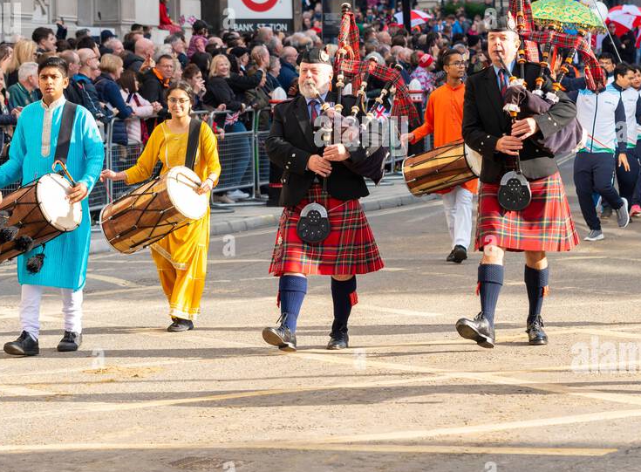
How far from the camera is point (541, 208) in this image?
11.5 meters

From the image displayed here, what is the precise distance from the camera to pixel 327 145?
1147cm

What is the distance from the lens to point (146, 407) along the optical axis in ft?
31.9

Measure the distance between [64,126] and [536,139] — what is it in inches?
114

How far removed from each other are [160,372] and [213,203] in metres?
11.8

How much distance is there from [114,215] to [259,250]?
5.76 m

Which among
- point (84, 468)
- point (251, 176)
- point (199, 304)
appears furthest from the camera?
point (251, 176)

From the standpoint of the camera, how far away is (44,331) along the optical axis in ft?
42.1

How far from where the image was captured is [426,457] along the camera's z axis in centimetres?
825

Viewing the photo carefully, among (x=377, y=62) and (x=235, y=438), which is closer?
(x=235, y=438)

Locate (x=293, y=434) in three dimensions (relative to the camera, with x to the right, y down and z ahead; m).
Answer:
(-0.12, 0.90, 8.87)

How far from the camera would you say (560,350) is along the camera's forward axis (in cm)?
1146

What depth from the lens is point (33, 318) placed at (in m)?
11.7

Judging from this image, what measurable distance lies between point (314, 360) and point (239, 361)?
0.44 m

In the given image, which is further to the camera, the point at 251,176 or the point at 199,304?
the point at 251,176

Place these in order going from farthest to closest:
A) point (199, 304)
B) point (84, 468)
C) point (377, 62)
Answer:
point (199, 304)
point (377, 62)
point (84, 468)

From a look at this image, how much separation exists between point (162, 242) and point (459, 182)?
2.48 meters

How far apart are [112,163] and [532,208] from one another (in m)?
8.93

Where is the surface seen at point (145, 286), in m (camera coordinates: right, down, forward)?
(-1.38, 0.40, 15.30)

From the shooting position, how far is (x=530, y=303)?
38.3ft

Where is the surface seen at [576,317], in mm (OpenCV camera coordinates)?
(1711, 543, 12937)

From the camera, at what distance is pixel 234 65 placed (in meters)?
24.8

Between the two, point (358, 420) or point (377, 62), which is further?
point (377, 62)
